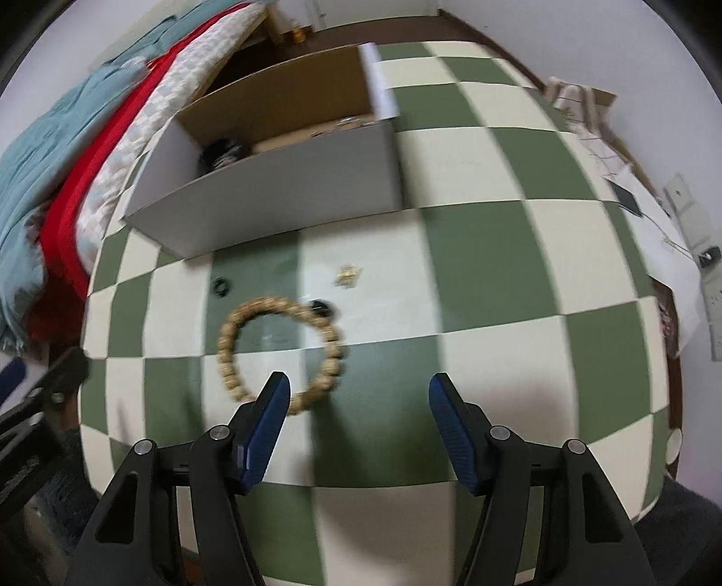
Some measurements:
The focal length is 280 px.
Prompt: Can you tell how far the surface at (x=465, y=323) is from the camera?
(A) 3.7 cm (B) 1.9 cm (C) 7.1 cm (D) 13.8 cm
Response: D

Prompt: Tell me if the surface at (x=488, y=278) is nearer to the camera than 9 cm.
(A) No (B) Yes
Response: A

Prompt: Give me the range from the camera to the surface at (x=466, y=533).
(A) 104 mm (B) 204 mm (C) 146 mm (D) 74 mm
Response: A

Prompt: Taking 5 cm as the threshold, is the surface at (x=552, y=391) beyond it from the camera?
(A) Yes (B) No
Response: A

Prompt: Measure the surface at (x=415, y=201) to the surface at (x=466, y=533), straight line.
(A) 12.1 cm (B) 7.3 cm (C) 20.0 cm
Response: C

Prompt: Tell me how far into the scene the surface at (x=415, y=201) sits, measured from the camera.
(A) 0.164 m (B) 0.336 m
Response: A

